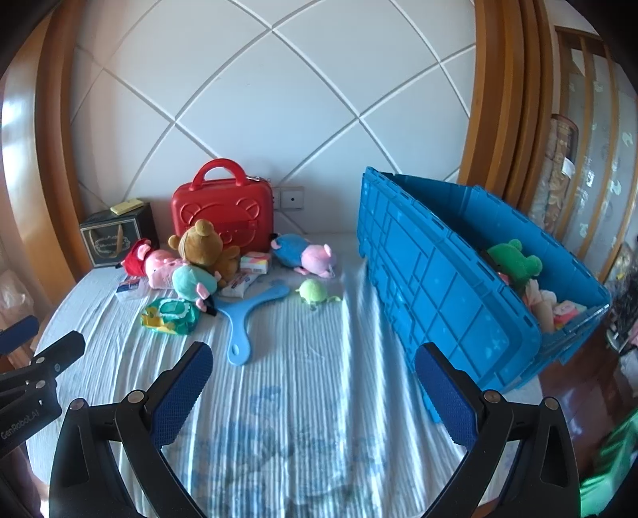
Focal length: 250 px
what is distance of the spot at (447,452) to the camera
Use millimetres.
302
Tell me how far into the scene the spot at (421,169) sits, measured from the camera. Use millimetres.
821
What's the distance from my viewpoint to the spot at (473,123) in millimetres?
637
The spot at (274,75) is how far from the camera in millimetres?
557
